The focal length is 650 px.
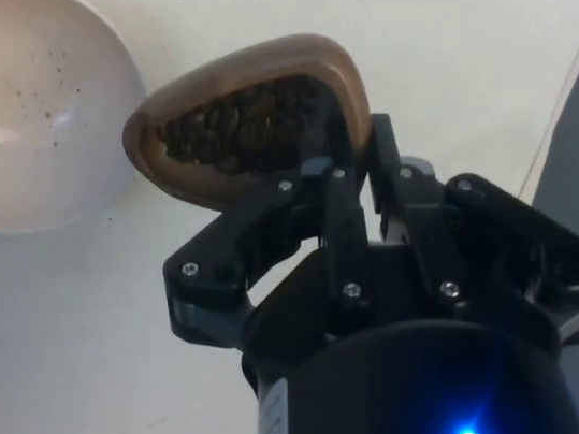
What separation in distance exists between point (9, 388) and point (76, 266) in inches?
3.81

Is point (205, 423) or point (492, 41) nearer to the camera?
point (492, 41)

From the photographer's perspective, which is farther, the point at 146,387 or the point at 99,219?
the point at 146,387

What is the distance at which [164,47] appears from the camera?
362mm

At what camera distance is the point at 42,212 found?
33.3cm

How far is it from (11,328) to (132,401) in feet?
0.353

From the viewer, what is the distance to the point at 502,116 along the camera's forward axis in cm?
48.1

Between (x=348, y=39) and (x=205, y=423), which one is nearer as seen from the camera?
(x=348, y=39)

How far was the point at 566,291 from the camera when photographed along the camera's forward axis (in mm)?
158

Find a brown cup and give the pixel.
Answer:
(249,118)

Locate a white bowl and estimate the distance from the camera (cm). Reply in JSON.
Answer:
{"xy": [17, 104], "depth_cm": 33.9}

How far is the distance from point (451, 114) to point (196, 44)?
0.628 ft

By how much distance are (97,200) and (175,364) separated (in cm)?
17.7

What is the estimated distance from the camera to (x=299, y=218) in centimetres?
18.7

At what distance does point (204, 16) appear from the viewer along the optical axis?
0.363 metres

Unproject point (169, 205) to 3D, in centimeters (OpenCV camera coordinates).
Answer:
(-7.5, -0.7, 40.6)

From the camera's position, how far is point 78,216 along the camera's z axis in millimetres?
329

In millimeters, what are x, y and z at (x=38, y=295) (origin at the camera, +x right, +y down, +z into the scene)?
(-154, 48, 398)

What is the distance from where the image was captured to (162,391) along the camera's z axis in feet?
1.548
